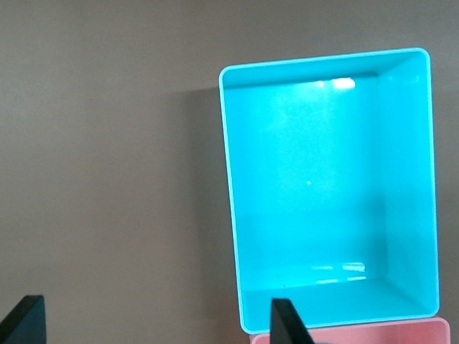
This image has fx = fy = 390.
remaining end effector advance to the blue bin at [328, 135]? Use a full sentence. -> The approach depth from the fingertips to the blue bin at [328, 135] is about 37.6 cm.
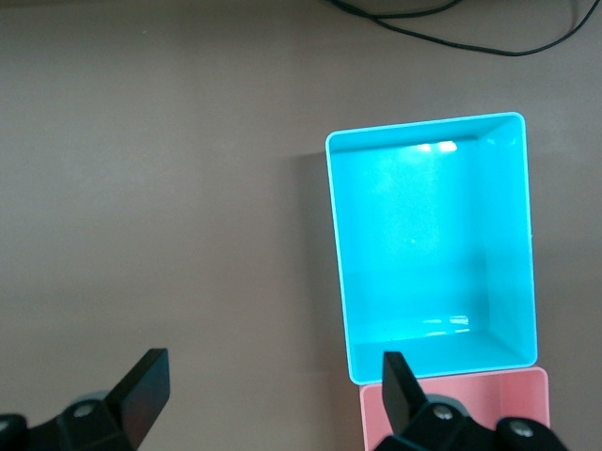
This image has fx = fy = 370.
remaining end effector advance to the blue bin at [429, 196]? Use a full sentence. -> The approach depth from the fingertips to the blue bin at [429, 196] is about 37.8 cm.
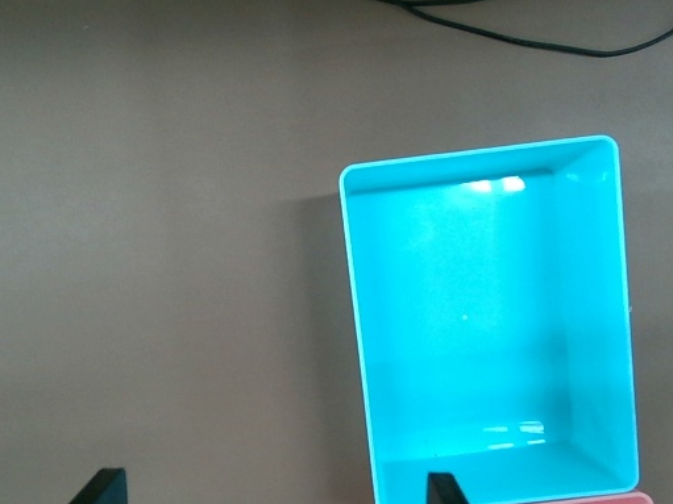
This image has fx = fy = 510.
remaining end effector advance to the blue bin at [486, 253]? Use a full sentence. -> The approach depth from the fingertips to the blue bin at [486, 253] is about 37.8 cm.
